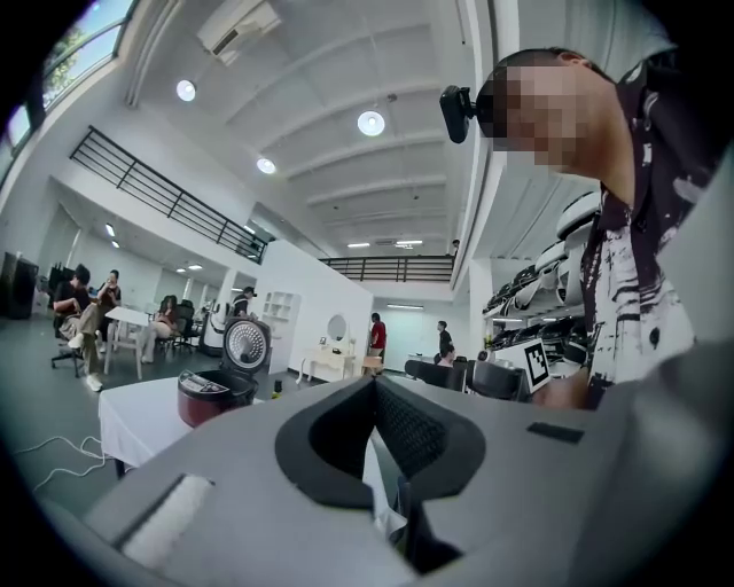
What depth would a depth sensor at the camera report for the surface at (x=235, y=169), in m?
about 3.98 m
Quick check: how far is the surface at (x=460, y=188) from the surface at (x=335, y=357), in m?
about 4.95 m
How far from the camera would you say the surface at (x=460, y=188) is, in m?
about 3.80 m
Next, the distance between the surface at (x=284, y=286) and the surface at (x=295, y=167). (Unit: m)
about 4.26 m
